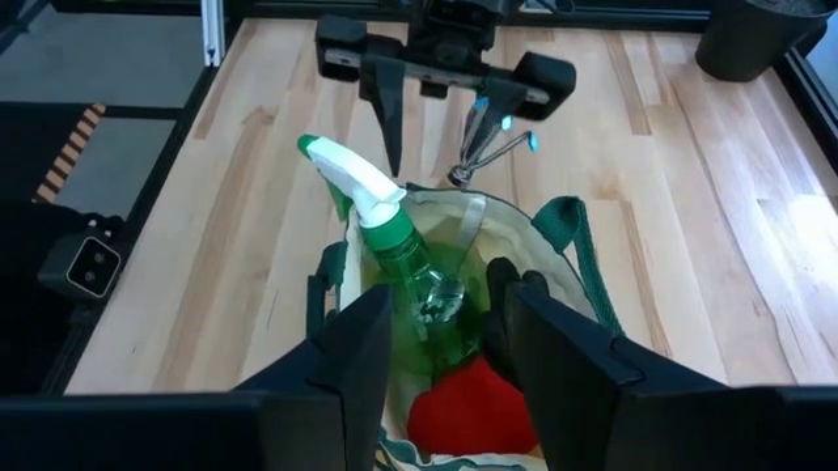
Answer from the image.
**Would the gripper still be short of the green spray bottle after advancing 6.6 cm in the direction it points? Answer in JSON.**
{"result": true}

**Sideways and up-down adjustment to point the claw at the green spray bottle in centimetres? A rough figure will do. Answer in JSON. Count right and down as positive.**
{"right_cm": 0, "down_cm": 10}

